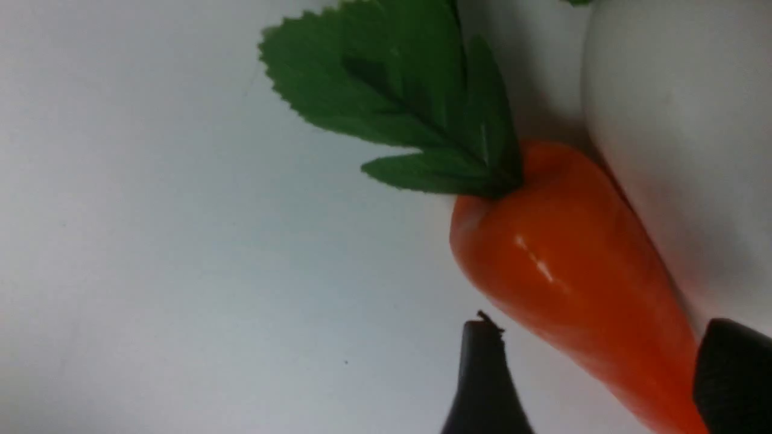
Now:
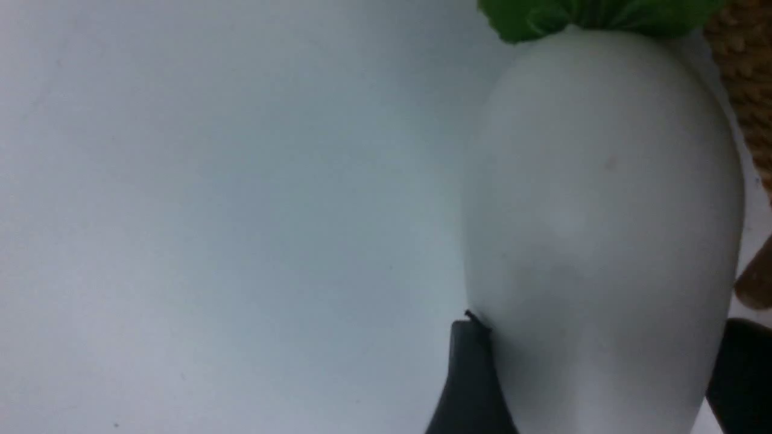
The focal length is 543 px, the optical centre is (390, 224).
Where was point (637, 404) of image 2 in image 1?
out of view
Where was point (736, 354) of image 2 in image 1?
on the gripper
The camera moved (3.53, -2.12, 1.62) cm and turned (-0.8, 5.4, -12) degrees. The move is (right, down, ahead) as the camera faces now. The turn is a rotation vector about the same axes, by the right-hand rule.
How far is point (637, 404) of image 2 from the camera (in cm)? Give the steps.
Same point in image 1: out of view, so can't triangulate
Depth ≈ 10.2 cm
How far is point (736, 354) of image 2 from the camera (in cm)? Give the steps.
Same point in image 1: it moves with the camera, so can't triangulate
Depth ≈ 10.3 cm
